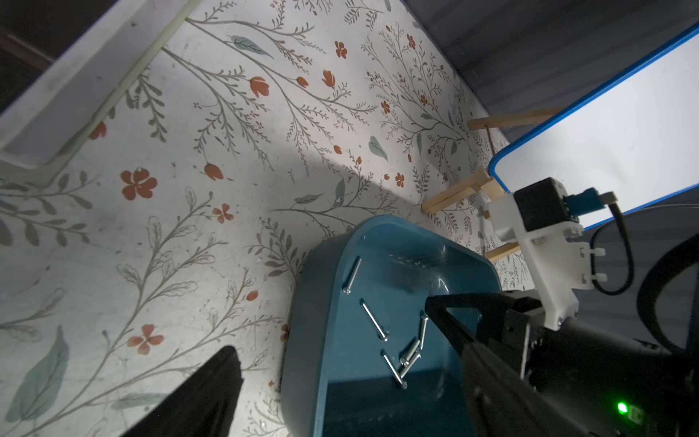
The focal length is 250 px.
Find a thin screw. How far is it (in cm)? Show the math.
Pixel: (382, 333)
Endpoints: (360, 303), (387, 340)
Apparent size = √((387 − 360)² + (340 − 303)²) = 46 px
Physical size ≈ 4.4 cm
Depth = focal length × physical size / apparent size = 250 × 4.4 / 46 = 23.9 cm
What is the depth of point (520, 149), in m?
0.23
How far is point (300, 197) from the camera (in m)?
0.20
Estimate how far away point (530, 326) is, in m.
0.14
